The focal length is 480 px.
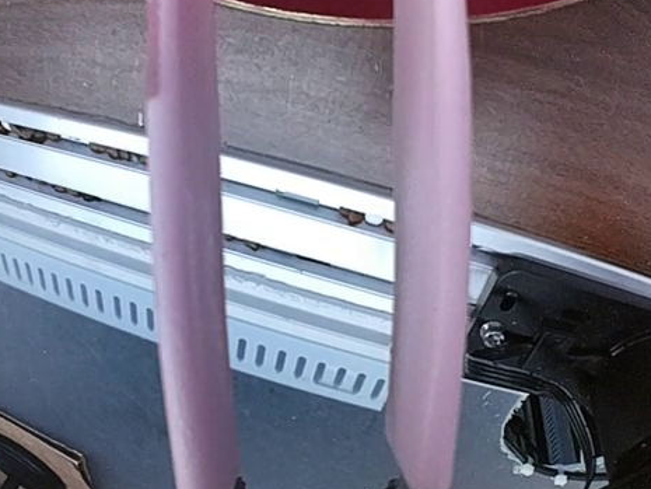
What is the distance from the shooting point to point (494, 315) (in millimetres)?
207

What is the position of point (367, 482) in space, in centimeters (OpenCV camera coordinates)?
(3.1, 16.7, 30.5)

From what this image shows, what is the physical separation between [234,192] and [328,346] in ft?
0.30

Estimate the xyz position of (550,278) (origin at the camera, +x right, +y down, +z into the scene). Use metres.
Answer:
(0.099, 0.015, 0.192)

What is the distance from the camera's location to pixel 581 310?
0.20 meters

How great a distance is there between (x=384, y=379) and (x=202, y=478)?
0.20 metres

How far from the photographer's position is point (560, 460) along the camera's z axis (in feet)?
0.85

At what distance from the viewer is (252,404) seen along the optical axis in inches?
10.96

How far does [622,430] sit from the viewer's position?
164mm

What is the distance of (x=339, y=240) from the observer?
0.21m

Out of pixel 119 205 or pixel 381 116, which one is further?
pixel 119 205

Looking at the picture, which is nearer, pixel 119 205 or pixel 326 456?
pixel 119 205

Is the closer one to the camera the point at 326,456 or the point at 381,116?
the point at 381,116

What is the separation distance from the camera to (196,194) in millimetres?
59

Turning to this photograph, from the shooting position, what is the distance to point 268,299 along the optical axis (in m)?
0.23

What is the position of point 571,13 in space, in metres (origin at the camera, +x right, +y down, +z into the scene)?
(0.090, -0.083, 0.143)

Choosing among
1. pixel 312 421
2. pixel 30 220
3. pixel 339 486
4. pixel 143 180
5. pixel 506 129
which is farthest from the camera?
pixel 339 486

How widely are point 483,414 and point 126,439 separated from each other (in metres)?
0.27

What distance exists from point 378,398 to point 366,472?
82mm

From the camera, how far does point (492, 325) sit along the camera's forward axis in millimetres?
211

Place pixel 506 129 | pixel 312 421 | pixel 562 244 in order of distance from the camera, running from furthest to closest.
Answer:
1. pixel 312 421
2. pixel 562 244
3. pixel 506 129

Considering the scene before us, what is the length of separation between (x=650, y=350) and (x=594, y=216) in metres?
0.07

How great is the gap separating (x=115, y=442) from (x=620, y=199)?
1.275 ft
